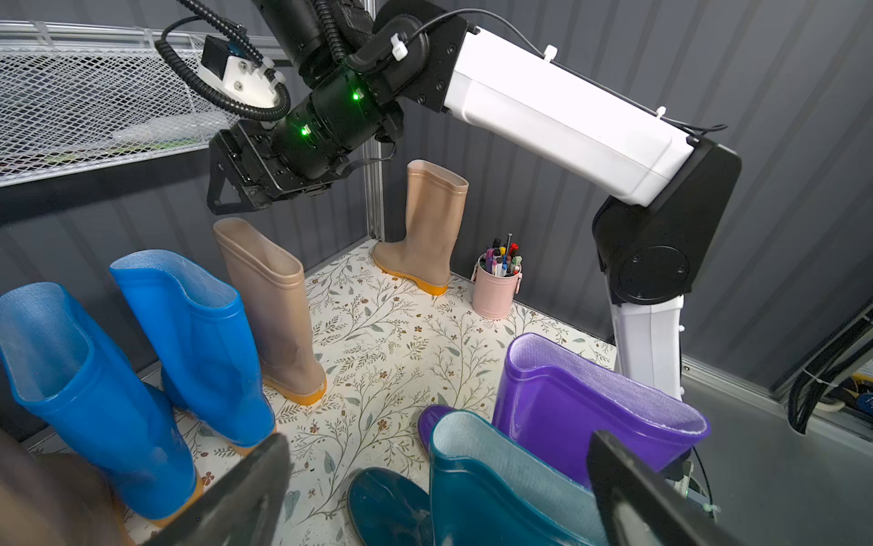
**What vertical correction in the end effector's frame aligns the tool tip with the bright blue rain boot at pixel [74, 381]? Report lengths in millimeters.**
Down: 85 millimetres.

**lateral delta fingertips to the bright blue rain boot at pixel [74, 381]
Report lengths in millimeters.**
Left: 273 millimetres.

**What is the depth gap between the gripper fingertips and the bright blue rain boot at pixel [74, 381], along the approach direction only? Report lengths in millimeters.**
108 millimetres.

